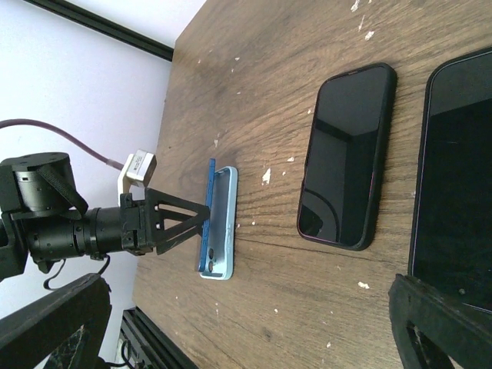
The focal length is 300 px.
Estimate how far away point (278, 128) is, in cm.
35.3
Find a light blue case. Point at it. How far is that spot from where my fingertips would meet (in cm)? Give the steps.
Where the fingertips would meet: at (249, 292), depth ~ 9.5 cm
Light blue case: at (223, 211), depth ~ 40.8 cm
Forward = object depth - fingertip depth = 40.8 - 9.5 = 31.3 cm
Right of the fingertips ~ -3.0 cm
Down from the fingertips ~ 0.3 cm
Total distance = sqrt(forward**2 + right**2 + down**2) = sqrt(31.3**2 + (-3.0)**2 + 0.3**2) = 31.4 cm
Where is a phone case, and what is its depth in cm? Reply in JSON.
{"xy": [385, 121], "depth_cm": 22.6}
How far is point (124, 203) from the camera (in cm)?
34.2
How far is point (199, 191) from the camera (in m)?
0.510
